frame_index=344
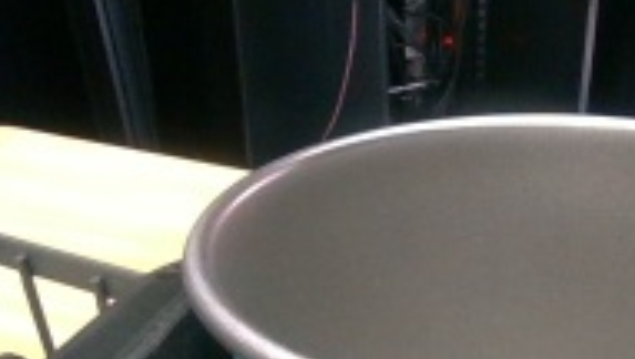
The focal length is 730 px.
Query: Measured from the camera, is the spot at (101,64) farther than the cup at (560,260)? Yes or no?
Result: yes
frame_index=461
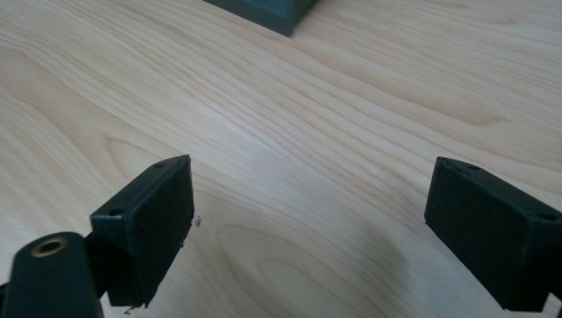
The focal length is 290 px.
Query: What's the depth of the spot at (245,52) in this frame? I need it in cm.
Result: 17.8 cm
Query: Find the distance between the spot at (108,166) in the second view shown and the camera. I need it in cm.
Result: 13.3 cm
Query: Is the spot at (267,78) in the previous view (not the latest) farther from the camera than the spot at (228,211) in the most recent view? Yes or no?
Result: yes
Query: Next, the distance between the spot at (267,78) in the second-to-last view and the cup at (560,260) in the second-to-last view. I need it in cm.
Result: 138.6 cm
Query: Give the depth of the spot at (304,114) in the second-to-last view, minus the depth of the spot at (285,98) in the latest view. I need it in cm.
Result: 136.6 cm
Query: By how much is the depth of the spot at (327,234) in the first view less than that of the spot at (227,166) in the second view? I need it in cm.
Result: 2.9 cm
